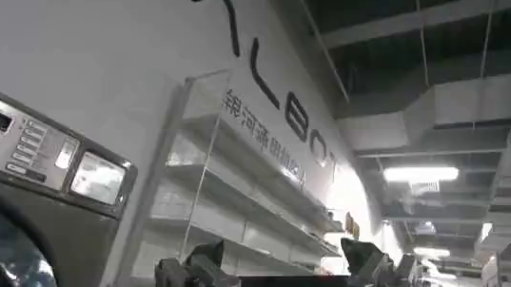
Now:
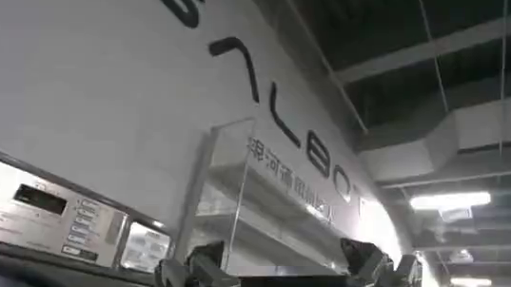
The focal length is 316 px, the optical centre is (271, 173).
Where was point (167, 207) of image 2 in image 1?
[137, 152]
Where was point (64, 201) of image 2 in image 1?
[8, 119]
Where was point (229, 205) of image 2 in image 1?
[200, 157]
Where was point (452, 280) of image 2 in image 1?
[415, 250]
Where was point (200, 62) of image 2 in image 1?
[178, 7]
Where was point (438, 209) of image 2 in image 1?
[409, 181]
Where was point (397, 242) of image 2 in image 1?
[367, 211]
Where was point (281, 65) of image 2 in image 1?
[265, 20]
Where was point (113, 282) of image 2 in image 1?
[61, 205]
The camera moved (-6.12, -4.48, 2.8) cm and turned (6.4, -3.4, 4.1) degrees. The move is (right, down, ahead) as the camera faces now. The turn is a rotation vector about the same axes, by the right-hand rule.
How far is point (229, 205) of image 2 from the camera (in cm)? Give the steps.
Match in image 1: (200, 157)
Lens distortion: small
Without the rotation = (200, 157) rotated by (-6.4, 3.4, -4.1) degrees = (220, 197)
Disparity in x = 220 - 229 = -9 px, too small to triangulate
Depth by eye ≈ 174.3 cm
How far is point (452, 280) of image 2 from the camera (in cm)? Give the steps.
Match in image 1: (415, 250)
Lens distortion: small
Without the rotation = (415, 250) rotated by (-6.4, 3.4, -4.1) degrees = (450, 280)
Disparity in x = 450 - 452 = -2 px, too small to triangulate
Depth by eye ≈ 791.6 cm
